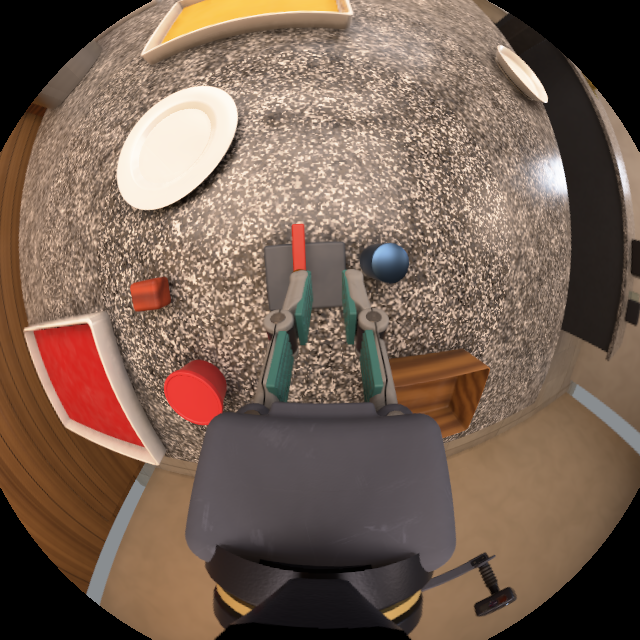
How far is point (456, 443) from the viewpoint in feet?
6.268

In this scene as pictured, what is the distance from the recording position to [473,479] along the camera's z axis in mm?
1554

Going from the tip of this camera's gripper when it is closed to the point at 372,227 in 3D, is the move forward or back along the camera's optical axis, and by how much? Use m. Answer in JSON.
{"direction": "forward", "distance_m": 0.173}

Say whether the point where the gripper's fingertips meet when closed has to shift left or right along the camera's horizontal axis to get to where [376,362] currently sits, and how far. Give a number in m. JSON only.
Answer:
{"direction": "right", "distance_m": 0.018}

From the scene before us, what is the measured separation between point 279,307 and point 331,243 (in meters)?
0.122

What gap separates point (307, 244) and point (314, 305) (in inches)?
3.58

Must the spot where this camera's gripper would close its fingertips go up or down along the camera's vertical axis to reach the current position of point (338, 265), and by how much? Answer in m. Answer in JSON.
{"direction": "up", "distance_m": 0.066}

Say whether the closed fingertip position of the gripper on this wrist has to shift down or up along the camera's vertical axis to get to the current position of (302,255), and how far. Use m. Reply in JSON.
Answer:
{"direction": "up", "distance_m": 0.075}

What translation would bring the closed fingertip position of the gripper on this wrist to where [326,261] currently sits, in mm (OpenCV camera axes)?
(5, -71, 172)

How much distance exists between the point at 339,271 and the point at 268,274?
0.341 ft

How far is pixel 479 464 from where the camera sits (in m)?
1.716

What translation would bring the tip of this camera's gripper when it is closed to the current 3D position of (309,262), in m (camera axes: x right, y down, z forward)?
(-0.019, -0.069, 0.170)

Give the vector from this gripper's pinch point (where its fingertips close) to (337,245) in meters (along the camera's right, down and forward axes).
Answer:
(0.021, -0.094, 0.166)

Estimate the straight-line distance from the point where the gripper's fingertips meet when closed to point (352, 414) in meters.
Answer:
0.087

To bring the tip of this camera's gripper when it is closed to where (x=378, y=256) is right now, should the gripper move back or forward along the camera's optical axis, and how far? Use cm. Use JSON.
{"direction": "forward", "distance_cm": 12.7}

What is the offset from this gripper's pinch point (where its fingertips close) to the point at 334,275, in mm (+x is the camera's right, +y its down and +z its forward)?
(17, -52, 179)

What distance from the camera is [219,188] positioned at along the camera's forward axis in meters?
0.272

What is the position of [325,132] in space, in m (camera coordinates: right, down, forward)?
(0.009, -0.298, 0.255)

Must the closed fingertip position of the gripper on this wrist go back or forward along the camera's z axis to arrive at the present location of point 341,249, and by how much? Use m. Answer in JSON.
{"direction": "forward", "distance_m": 0.168}

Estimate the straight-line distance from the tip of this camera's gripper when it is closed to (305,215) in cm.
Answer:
21.7
